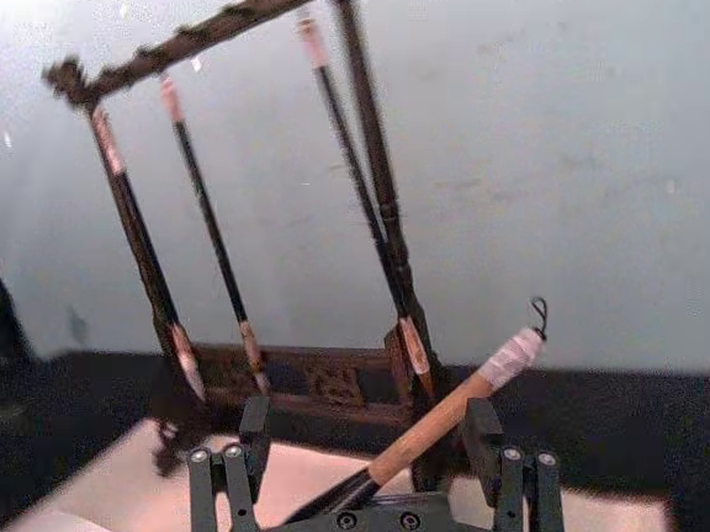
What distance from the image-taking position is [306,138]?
485 mm

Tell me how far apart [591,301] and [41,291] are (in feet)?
2.92

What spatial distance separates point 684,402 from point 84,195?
748 millimetres

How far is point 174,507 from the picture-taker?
401 millimetres

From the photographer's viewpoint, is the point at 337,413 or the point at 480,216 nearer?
the point at 337,413

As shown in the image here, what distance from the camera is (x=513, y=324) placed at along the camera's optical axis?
0.46 meters

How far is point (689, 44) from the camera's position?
32.2 centimetres

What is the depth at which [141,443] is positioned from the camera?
1.658ft

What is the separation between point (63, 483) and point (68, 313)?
0.46 m

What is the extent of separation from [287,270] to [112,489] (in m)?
0.28

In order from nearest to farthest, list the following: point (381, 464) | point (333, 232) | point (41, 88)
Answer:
point (381, 464)
point (333, 232)
point (41, 88)

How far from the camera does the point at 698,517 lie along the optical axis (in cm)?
27.7

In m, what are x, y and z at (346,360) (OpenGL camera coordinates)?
(-0.006, -0.067, -0.347)

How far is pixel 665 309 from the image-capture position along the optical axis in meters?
0.39

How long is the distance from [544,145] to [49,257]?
2.599ft

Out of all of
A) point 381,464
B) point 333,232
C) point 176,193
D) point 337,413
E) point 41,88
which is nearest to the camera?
point 381,464

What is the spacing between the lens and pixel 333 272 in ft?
1.75

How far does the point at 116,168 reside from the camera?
1.249 ft

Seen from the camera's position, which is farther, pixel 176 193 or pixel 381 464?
pixel 176 193

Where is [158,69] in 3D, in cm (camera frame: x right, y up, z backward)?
(-14.0, 14.1, -34.0)

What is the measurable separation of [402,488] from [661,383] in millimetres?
226

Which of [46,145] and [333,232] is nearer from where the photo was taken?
[333,232]

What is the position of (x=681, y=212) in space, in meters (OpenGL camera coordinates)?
(0.242, 0.040, -0.361)
